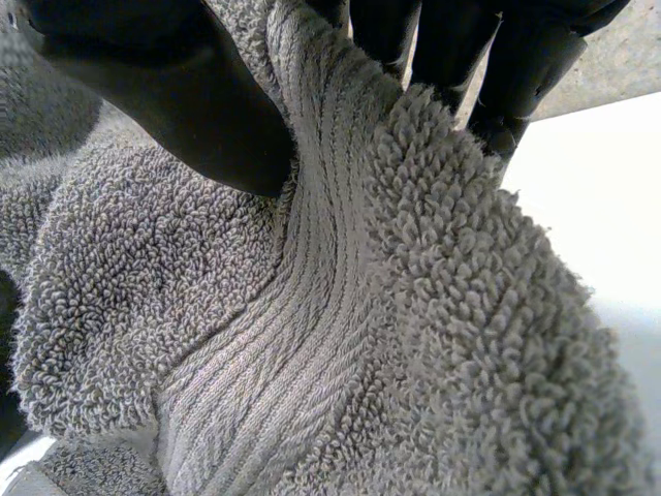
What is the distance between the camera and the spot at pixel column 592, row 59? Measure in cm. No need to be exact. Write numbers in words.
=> fifty-three centimetres
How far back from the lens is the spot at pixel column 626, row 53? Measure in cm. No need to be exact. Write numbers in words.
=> fifty-one centimetres
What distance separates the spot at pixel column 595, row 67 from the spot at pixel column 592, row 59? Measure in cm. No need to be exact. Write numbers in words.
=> one centimetre
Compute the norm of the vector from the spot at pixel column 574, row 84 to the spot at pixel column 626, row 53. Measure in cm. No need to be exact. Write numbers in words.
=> six centimetres
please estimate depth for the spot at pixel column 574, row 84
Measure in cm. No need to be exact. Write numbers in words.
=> fifty-six centimetres
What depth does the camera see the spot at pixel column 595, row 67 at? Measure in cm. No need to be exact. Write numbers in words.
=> fifty-three centimetres
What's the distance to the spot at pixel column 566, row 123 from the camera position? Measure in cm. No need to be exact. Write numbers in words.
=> forty-nine centimetres
